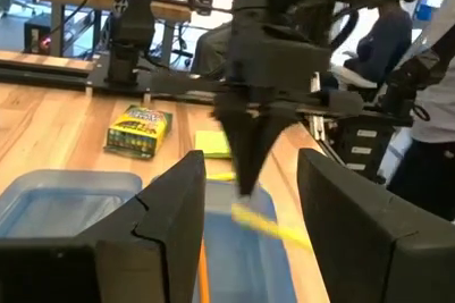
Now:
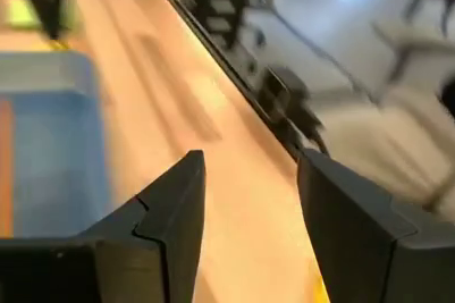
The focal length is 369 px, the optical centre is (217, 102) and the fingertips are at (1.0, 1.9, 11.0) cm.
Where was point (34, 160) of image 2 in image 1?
[223, 276]
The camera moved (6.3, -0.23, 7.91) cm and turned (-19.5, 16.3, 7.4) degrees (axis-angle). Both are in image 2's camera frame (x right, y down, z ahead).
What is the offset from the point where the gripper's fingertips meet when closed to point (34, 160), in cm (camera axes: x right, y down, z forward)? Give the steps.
In image 1: (223, 276)
Lens distortion: small
With the camera's turn undone = (223, 276) rotated by (19.5, -16.3, -7.4) degrees = (133, 146)
Parallax in x = 133 - 34 = 99 px
Pixels from centre = 133 - 217 = -84 px
Depth = (focal length · move right - pixels from centre · move ahead) / parallax = (369 · 6.3 - (-84) · 7.91) / 99 = (2324.7 - (-664.44)) / 99 = 2989.14 / 99 = 30.2 cm
Right of the camera = (x - centre x) · depth / focal length = (34 - 217) · 30.2 / 369 = -15.0 cm
Down from the camera = (y - centre y) · depth / focal length = (160 - 102) · 30.2 / 369 = 4.7 cm
Offset = (right, down, depth) - fingertips = (-15.0, 4.7, 30.2) - (1.0, 1.9, 11.0) = (-16.0, 2.8, 19.2) cm
Between the fingers? no
